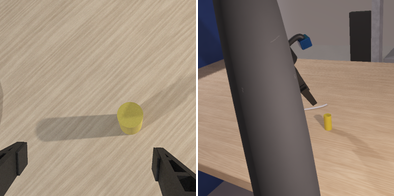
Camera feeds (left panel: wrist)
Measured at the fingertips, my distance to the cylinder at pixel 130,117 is 0.07 m.
